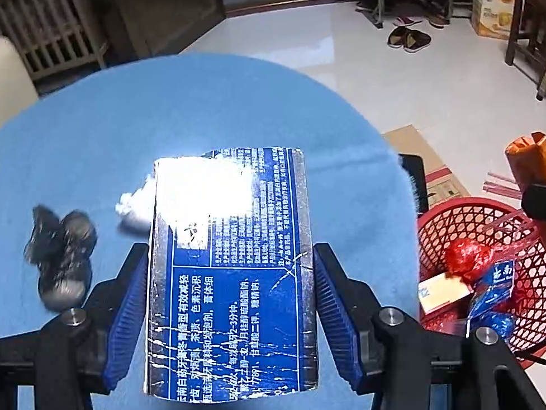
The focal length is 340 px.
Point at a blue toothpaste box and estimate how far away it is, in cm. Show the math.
Position in the image: (232, 272)
Opposite edges: (147, 276), (313, 274)
Span in the image = √((313 - 147)² + (276 - 274)²) = 166 px
Actual span ≈ 5.3 cm
Distance from the camera = focal length × actual span / span in the image = 340 × 5.3 / 166 = 10.9 cm
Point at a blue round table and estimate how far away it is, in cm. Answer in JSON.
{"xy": [95, 137], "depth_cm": 56.5}
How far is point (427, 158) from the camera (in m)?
0.60
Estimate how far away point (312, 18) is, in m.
2.25
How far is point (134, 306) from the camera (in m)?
0.09
